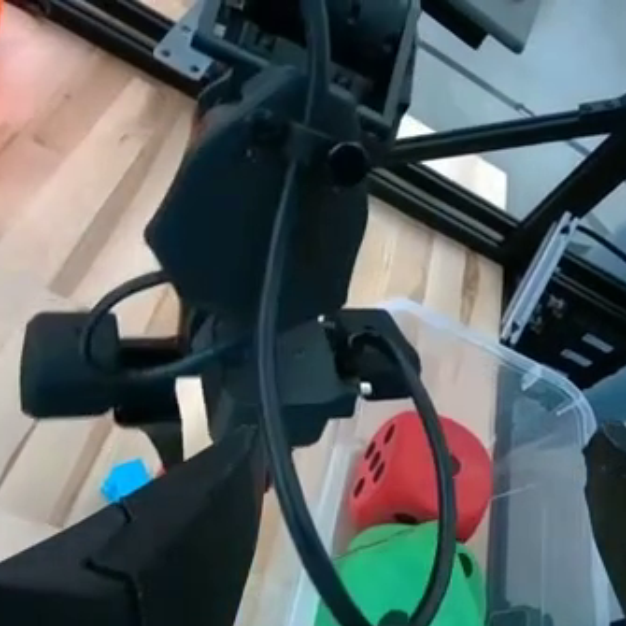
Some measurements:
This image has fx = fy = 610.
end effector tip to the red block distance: 13 in
